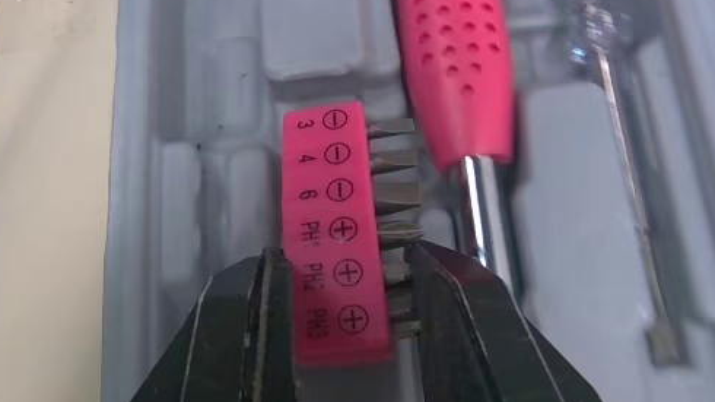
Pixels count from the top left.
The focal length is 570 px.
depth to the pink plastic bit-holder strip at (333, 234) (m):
0.10
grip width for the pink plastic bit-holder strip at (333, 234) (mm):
17
